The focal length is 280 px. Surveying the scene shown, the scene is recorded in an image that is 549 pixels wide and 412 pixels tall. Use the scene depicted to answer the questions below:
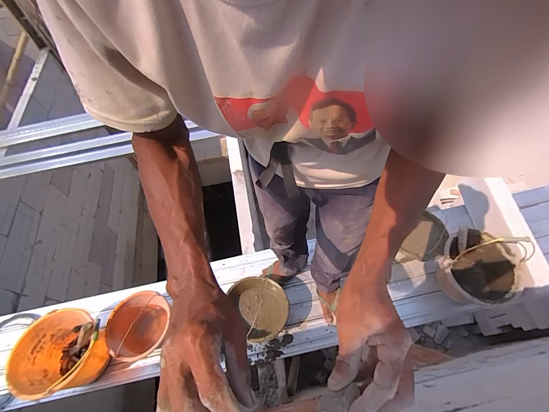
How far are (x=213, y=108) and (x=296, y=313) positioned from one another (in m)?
1.080

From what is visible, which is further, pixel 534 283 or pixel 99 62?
pixel 534 283

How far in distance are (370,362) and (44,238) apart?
2.496 metres

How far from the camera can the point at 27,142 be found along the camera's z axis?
2020 millimetres

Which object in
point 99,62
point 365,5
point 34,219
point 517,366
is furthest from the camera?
point 34,219

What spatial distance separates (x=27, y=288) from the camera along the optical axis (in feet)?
6.084

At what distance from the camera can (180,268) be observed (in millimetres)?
345

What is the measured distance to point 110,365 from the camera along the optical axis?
117.6cm

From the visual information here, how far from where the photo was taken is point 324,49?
22.4 centimetres

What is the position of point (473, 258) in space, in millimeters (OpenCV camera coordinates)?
(820, 215, 1167)

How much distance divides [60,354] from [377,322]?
140.9 cm

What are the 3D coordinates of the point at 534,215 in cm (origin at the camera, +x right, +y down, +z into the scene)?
(132.2, 4.8, 143.6)

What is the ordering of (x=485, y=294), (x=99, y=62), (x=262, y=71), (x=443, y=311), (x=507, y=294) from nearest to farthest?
(x=262, y=71)
(x=99, y=62)
(x=507, y=294)
(x=485, y=294)
(x=443, y=311)

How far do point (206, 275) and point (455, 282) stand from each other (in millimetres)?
1062

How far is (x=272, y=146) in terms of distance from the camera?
0.509 meters

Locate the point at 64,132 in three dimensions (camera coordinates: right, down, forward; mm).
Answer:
(-1715, -598, 2320)

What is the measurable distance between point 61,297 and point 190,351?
8.063 feet

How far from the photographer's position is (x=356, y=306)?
330mm

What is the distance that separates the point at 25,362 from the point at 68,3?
1387mm

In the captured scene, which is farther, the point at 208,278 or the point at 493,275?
the point at 493,275

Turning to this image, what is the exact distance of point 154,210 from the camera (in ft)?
1.244

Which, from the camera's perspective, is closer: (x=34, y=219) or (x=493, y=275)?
(x=493, y=275)

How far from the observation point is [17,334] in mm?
1283
